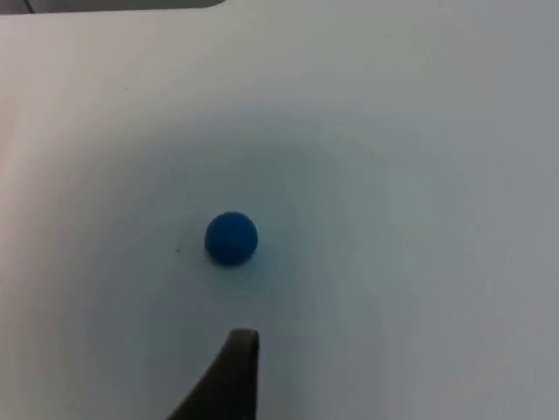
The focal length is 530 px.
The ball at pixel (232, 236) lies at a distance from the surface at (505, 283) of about 23 centimetres.
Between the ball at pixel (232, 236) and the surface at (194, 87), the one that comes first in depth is the ball at pixel (232, 236).
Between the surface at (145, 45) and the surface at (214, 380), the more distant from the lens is the surface at (145, 45).
